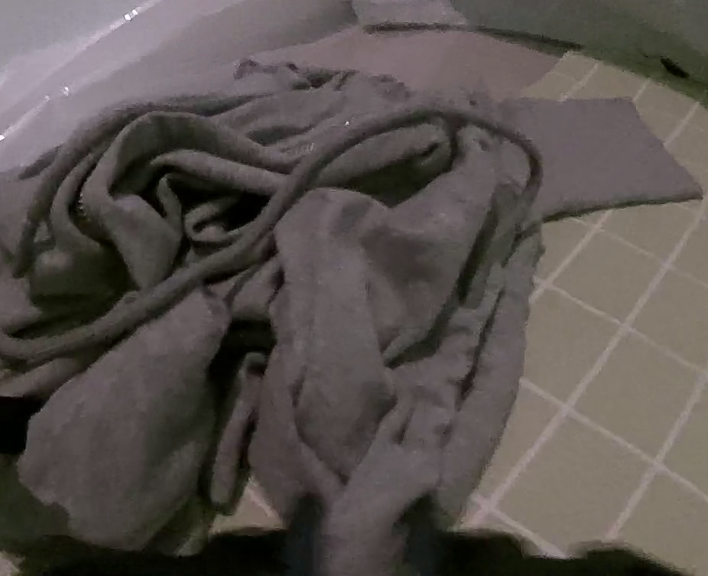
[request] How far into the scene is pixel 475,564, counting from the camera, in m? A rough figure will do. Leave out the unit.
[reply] 0.08
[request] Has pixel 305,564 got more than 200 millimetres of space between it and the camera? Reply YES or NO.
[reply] NO
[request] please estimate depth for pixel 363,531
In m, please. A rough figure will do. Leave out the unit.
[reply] 0.13
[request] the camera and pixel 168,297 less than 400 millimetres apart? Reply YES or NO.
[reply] YES
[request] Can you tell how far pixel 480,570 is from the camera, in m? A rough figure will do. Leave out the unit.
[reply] 0.08
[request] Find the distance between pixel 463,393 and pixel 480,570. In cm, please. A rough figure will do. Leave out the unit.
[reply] 11
